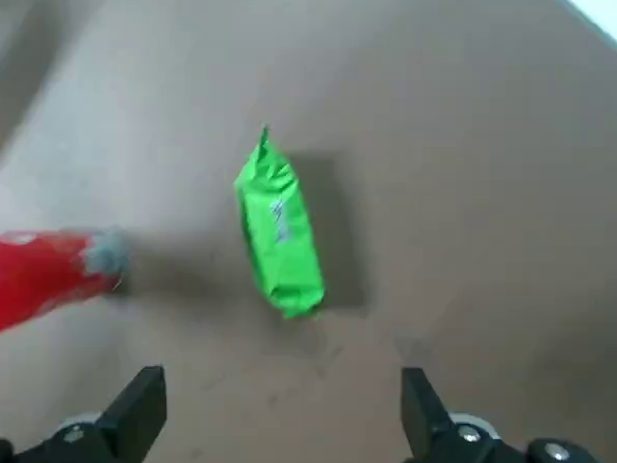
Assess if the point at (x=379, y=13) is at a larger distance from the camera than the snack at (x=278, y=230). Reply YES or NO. YES.
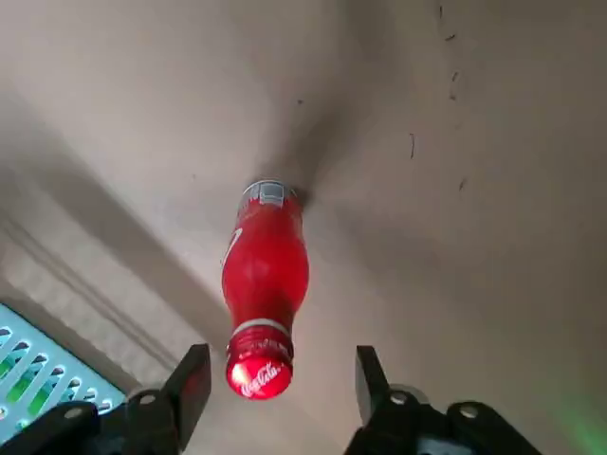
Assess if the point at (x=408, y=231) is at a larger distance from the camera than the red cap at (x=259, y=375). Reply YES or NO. YES.
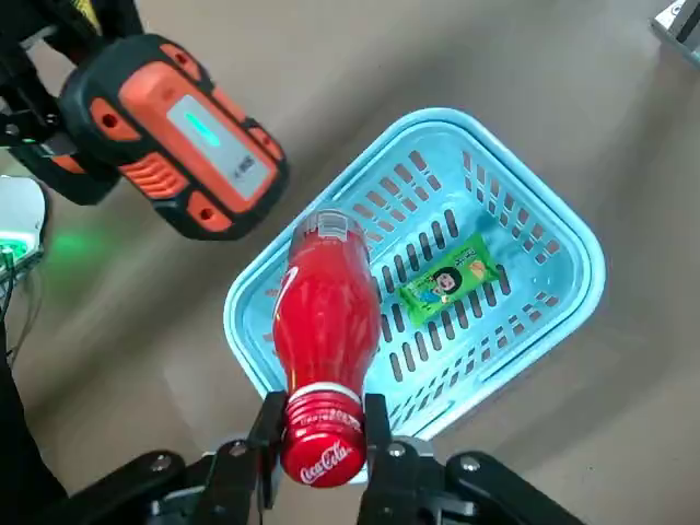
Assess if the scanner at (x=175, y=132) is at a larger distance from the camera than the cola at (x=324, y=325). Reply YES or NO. YES.
